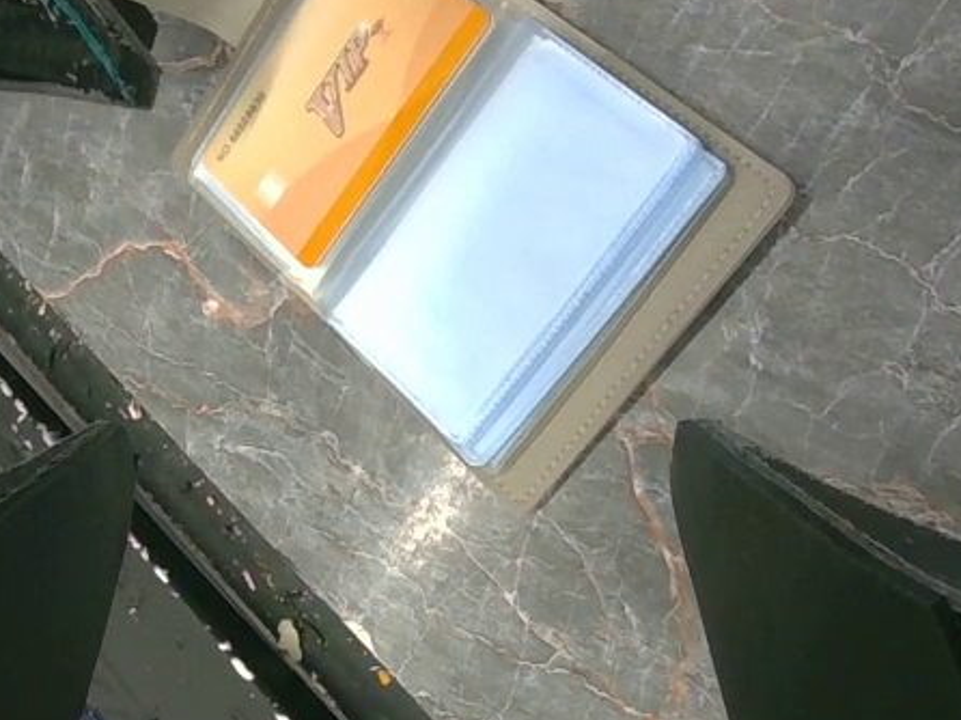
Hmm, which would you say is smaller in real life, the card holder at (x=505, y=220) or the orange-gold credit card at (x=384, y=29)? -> orange-gold credit card
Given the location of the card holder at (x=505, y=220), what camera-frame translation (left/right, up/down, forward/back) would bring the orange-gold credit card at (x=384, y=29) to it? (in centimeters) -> 3.1 to the right, 5.5 down, 2.0 back
